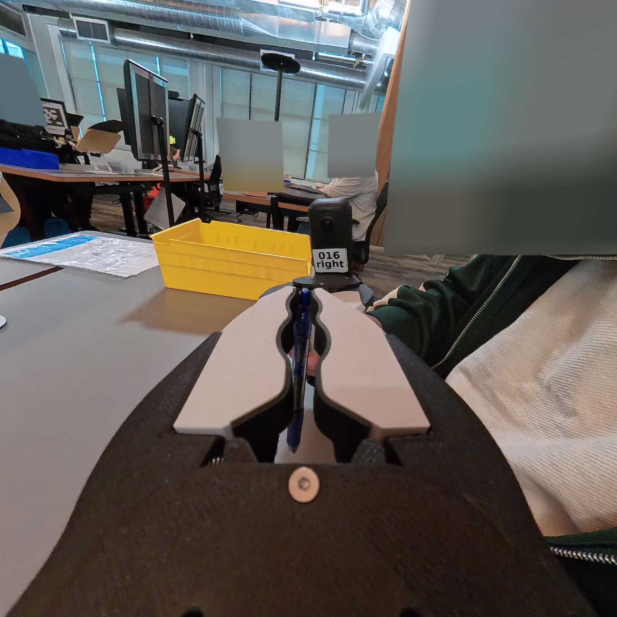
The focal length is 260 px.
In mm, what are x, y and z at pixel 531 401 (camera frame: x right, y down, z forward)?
(195, 82, 227)

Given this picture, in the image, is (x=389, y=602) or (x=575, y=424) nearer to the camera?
(x=389, y=602)

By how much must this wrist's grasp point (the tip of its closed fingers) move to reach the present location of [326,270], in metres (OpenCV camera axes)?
(0.022, -0.035, 0.158)

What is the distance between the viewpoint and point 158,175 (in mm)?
2795

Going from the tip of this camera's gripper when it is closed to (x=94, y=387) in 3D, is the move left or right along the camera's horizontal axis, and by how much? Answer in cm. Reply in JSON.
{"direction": "left", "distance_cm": 23.3}

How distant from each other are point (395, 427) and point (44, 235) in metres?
2.98

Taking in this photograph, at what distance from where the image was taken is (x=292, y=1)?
3.30 metres

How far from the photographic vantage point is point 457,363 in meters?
0.33

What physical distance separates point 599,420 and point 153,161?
150.2 cm

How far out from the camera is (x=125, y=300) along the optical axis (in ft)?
1.47

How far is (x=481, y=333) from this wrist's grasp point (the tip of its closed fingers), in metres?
0.27

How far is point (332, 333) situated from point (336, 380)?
0.87 inches

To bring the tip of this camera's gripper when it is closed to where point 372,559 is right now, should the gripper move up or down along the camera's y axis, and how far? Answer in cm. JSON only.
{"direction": "down", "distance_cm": 4.9}

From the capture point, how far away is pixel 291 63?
103.24 inches

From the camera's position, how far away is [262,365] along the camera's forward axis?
8.1 centimetres

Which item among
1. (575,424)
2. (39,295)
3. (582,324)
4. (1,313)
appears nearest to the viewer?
(575,424)

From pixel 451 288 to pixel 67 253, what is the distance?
31.22 inches

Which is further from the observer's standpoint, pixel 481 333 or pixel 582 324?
pixel 481 333

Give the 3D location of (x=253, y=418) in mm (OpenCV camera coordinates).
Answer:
(-14, 28, 66)

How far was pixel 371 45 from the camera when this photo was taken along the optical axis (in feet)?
12.94

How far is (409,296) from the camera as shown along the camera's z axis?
0.39 metres

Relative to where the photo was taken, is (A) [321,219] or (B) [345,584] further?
(A) [321,219]

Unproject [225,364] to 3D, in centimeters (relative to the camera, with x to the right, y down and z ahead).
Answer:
(-2.6, 1.8, 8.2)

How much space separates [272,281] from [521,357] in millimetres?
378

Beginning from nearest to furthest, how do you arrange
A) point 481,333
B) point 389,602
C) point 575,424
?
point 389,602, point 575,424, point 481,333

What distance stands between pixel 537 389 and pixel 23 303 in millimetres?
666

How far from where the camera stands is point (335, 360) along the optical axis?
0.272ft
